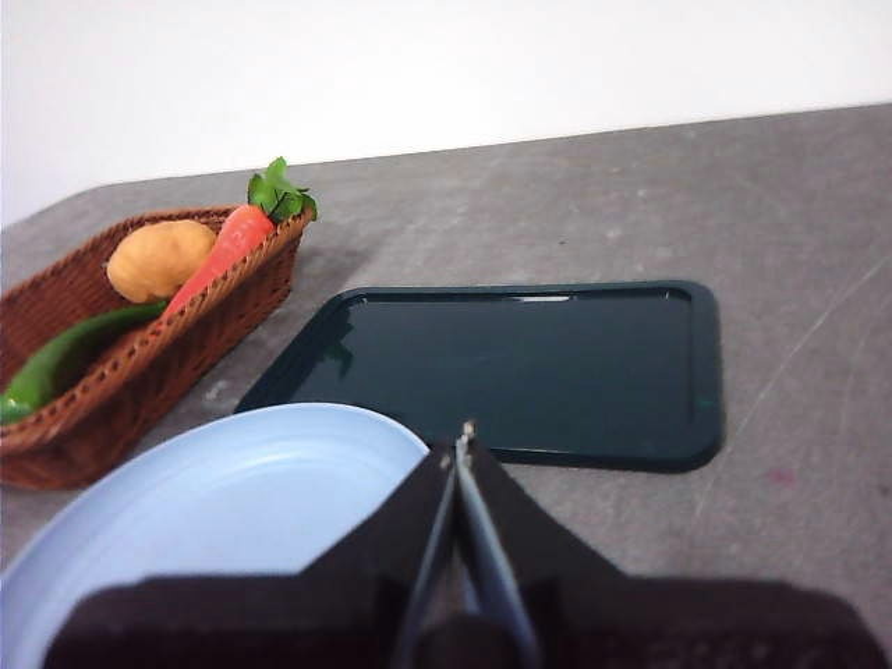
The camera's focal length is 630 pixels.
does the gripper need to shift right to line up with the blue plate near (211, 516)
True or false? False.
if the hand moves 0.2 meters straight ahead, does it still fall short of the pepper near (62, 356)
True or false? True.
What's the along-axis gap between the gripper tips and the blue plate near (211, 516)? It's 153 millimeters.
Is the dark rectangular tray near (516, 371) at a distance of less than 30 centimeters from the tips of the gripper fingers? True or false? True.
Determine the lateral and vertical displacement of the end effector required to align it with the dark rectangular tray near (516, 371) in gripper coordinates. Move the gripper 33 millimeters to the right and 78 millimeters down.
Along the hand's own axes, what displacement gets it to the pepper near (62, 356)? The TCP reaches the pepper near (62, 356) after a tool-frame translation of 255 millimeters to the left, 90 millimeters down and 271 millimeters forward.
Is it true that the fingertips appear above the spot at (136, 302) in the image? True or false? False.
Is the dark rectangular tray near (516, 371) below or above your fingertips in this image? The dark rectangular tray near (516, 371) appears above the fingertips in the image.
